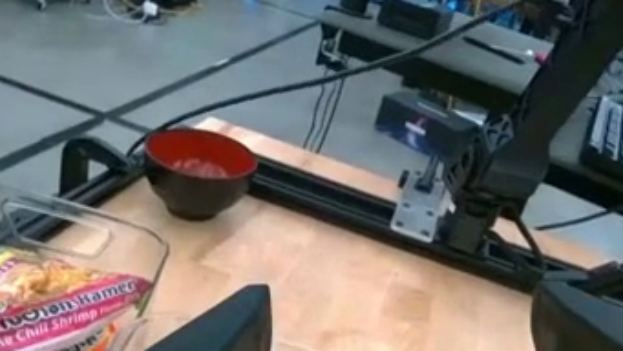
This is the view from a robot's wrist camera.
Can you tell me whether point (430, 194) or point (63, 116) is closer to the camera?
Answer:
Point (430, 194)
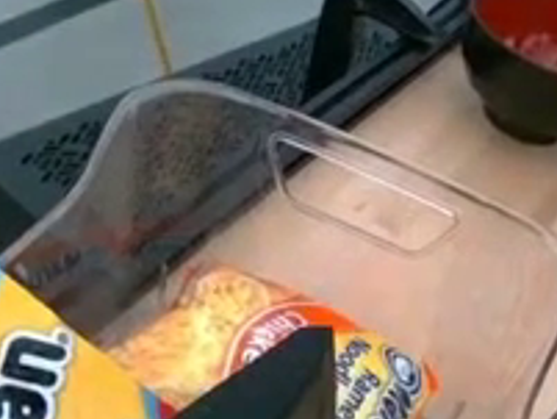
Can you tell me whether point (184, 220) or point (364, 106) is closer to the camera?
Answer:
Point (184, 220)
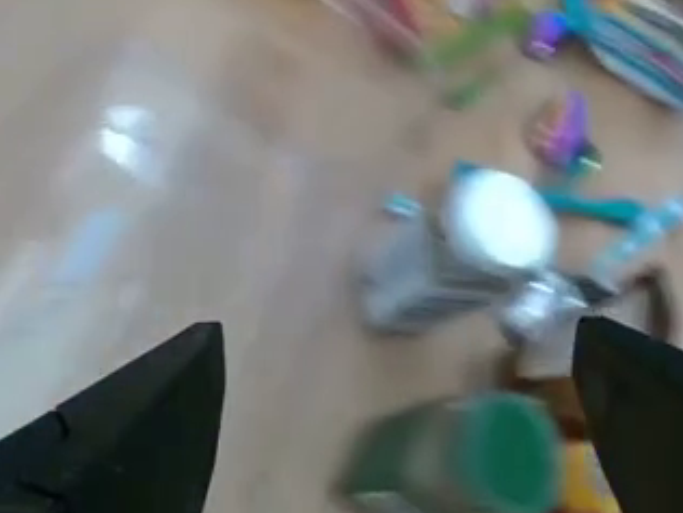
Can you tell me whether point (593, 59) or point (27, 356) is closer to the camera?
Answer:
Point (27, 356)
